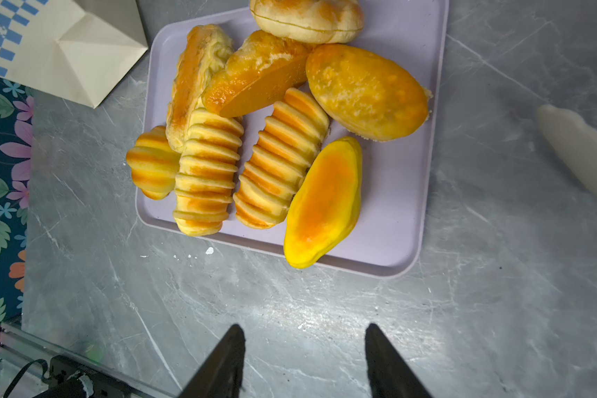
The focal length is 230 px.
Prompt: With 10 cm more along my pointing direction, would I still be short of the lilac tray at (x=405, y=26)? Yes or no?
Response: Yes

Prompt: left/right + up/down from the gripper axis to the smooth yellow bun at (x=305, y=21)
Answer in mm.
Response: 6 mm to the right, 124 mm up

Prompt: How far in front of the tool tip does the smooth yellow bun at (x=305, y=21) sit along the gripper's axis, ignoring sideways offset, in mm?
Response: 166 mm

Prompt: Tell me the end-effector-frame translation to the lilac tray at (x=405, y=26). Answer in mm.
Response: 106 mm to the right, 128 mm up, 217 mm forward

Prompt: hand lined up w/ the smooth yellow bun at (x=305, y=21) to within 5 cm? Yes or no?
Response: No

